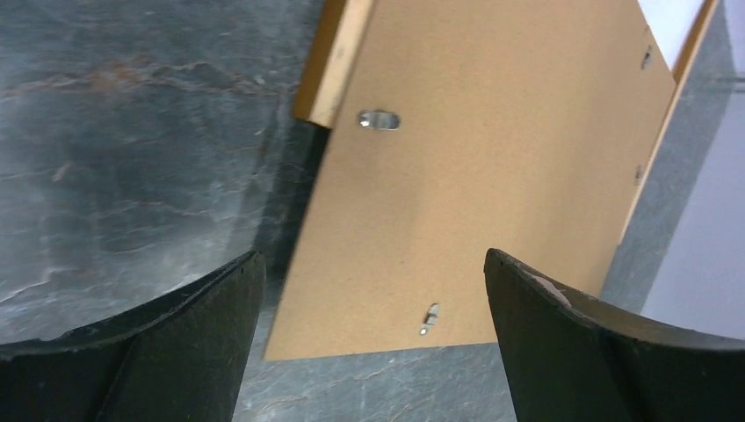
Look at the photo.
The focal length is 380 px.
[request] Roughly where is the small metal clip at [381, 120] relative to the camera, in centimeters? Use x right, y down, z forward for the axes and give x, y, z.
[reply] (0.1, -4.3, 17.7)
